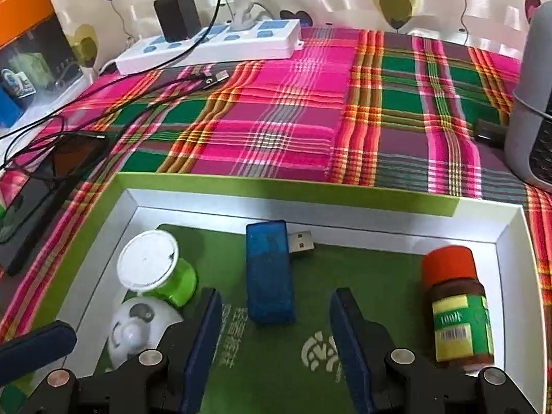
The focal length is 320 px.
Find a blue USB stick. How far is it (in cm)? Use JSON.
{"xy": [270, 299], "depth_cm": 14.1}
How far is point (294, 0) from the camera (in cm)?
35.5
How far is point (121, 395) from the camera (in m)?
0.060
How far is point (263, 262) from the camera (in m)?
0.153
